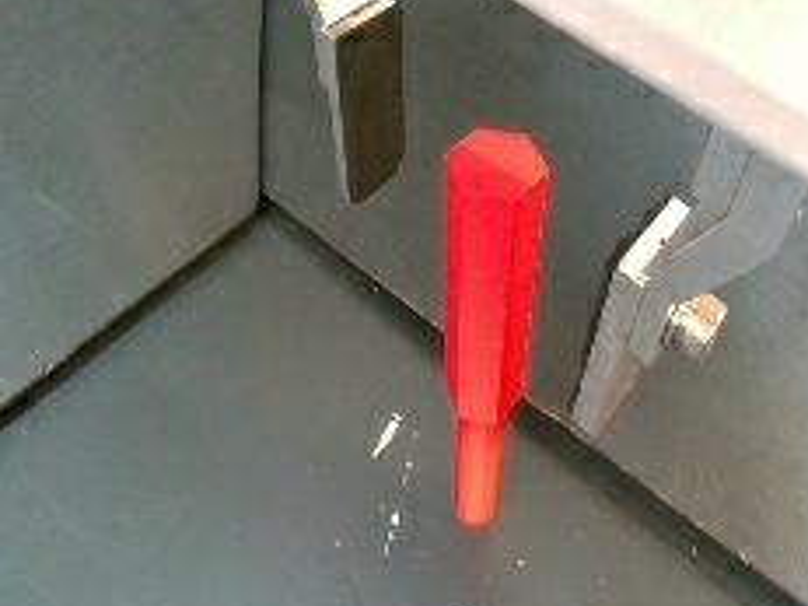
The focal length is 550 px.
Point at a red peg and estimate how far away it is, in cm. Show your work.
Position in the image: (487, 324)
Opposite edges: (442, 327), (529, 327)
Size in pixels = 529 − 442 = 87 px
True size ≈ 2.2 cm
Depth = focal length × true size / size in pixels = 550 × 2.2 / 87 = 13.9 cm
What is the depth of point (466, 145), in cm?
12.0
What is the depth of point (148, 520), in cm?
18.9
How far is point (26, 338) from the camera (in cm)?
21.2
